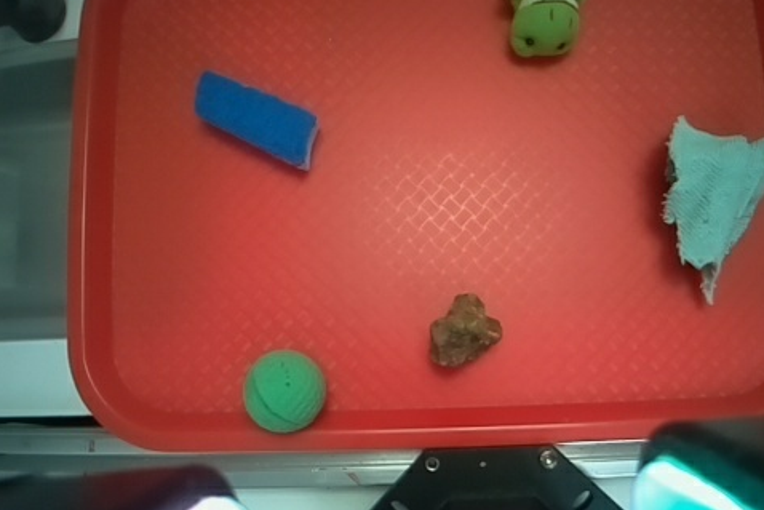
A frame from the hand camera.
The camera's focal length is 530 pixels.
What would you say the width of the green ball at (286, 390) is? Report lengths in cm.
around 4.0 centimetres
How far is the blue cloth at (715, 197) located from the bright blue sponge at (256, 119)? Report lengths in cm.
around 23.7 centimetres
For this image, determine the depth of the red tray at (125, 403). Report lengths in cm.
around 27.2 centimetres
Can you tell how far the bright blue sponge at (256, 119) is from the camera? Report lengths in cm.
around 27.2 centimetres
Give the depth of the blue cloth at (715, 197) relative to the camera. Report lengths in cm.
around 25.6 centimetres
